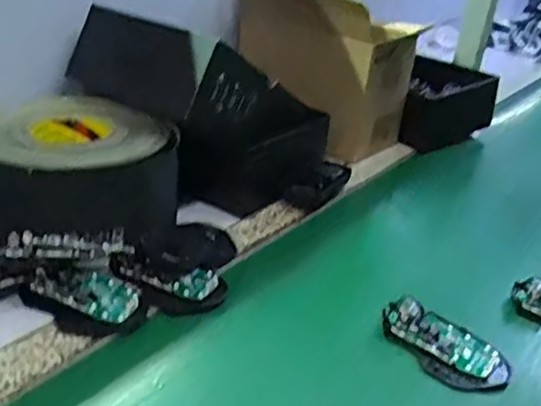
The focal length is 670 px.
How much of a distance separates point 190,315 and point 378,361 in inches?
6.94

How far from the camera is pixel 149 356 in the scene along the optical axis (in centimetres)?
54.3

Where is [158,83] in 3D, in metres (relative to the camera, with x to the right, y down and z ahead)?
(-0.110, -0.117, 0.651)

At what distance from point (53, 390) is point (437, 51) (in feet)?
3.56

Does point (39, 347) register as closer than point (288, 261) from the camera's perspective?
Yes

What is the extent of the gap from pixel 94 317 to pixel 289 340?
0.19m

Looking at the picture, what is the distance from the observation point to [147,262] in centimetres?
61.7

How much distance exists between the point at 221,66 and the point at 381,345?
0.31 metres

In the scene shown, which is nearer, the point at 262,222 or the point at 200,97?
the point at 200,97

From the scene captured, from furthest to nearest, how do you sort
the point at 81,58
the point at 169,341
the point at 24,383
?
the point at 81,58 > the point at 169,341 > the point at 24,383

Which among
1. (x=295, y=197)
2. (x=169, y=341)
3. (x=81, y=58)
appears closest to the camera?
(x=169, y=341)

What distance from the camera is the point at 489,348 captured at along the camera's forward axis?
0.59 m

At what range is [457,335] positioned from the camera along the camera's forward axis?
1.990 feet

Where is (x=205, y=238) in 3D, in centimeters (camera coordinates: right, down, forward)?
(-6.8, 3.7, 69.5)

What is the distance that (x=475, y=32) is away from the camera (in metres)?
1.11

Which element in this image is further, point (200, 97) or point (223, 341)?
point (200, 97)

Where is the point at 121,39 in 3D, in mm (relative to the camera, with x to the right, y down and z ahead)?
(-153, -168, 681)

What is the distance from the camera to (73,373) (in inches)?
19.81

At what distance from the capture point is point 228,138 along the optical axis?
0.72 meters

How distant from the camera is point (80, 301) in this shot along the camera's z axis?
1.824 ft

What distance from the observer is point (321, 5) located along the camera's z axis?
84.5 cm

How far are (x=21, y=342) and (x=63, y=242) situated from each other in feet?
0.33

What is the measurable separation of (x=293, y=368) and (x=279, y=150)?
0.812ft
